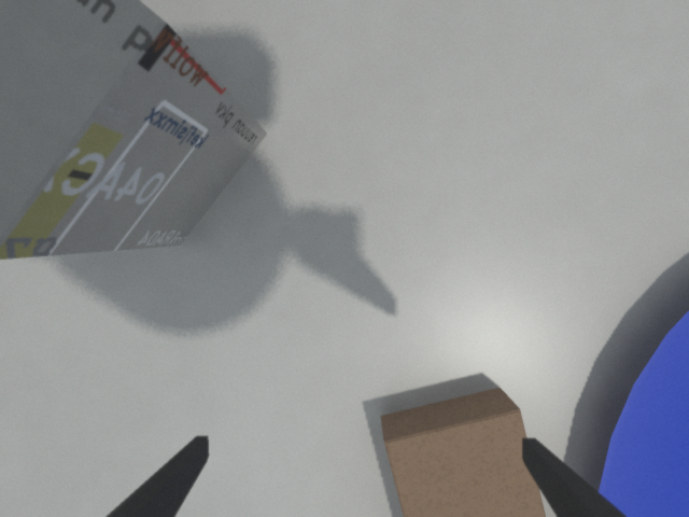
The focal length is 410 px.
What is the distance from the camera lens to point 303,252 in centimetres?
17.7

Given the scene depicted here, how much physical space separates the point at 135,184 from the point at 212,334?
86 mm

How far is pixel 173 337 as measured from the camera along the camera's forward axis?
181mm

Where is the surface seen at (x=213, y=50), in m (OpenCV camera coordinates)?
(-0.055, -0.087, 0.172)

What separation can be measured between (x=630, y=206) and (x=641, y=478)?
110mm

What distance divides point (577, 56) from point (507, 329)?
0.116 metres

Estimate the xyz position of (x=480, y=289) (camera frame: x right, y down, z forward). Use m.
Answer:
(0.058, 0.013, 0.176)

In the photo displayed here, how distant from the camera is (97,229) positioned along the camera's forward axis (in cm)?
11.2

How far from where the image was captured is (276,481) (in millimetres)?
184

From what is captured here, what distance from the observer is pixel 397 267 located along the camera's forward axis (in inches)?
6.93

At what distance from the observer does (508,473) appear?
0.157 meters

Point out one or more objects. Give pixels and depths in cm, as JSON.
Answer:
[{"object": "box", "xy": [108, 129], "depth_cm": 8.8}]

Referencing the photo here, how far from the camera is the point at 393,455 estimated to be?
157 millimetres

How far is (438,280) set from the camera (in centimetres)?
17.6

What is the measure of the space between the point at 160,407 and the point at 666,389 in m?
0.210
